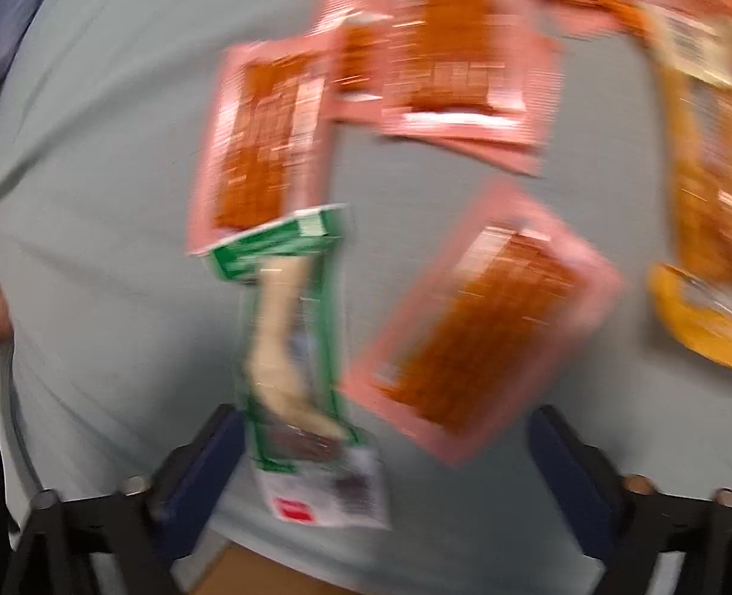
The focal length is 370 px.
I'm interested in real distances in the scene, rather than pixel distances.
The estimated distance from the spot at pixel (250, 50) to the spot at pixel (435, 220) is 0.126 meters.
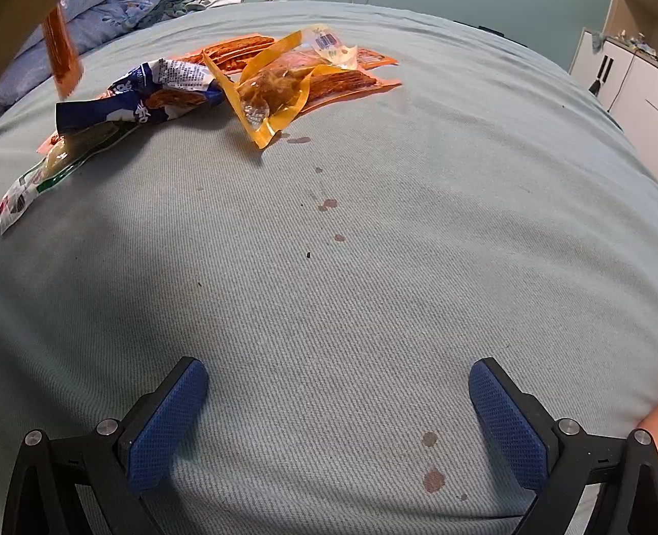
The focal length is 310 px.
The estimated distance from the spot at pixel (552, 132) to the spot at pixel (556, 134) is 0.004 meters.
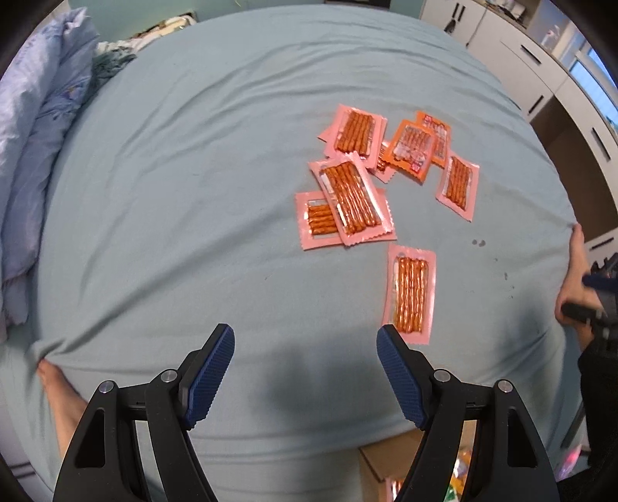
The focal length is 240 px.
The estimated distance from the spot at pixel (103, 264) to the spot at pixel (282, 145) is 0.270 meters.
